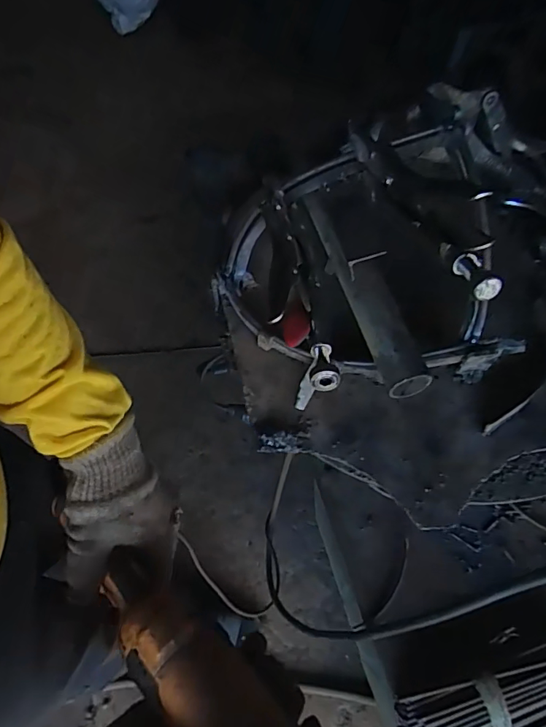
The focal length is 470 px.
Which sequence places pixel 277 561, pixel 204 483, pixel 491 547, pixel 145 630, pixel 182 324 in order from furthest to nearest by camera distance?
pixel 182 324
pixel 204 483
pixel 277 561
pixel 491 547
pixel 145 630

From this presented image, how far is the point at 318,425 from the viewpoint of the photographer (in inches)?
14.24

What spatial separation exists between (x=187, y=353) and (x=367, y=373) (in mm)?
1001

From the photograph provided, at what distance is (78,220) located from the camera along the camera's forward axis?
68.24 inches

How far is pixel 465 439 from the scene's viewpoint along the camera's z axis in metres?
0.358

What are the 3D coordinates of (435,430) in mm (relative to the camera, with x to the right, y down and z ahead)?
(124, 51, 361)

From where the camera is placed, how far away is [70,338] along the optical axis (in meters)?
0.355

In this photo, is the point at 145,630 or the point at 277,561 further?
the point at 277,561

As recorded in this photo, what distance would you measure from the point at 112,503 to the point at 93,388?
9.1 cm

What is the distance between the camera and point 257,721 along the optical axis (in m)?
0.308

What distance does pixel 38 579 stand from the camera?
548 millimetres

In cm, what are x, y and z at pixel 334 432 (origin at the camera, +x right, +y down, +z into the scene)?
(4.6, 5.2, 36.0)

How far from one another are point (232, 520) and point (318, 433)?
86.4 centimetres

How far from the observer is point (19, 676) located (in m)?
0.491

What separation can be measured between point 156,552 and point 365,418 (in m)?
0.203

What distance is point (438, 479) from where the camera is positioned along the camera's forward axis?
34.1 cm

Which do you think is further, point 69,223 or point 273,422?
point 69,223

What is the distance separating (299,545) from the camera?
1.140m

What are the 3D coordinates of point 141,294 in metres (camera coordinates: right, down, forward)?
(-0.444, -0.233, 1.600)

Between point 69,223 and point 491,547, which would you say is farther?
point 69,223

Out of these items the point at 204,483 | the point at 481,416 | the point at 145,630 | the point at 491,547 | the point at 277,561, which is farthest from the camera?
the point at 204,483

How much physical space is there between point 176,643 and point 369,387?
23.1 cm

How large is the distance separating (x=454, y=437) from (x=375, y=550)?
1.094ft
